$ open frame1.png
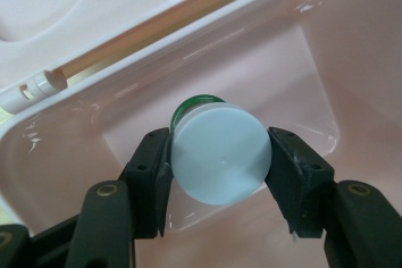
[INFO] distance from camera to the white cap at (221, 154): 9 cm.
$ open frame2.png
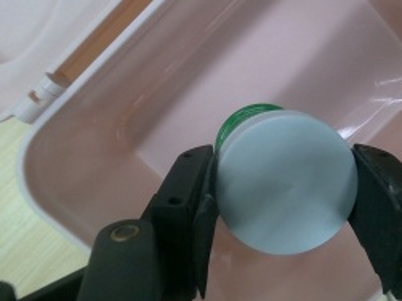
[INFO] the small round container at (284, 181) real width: 4 cm.
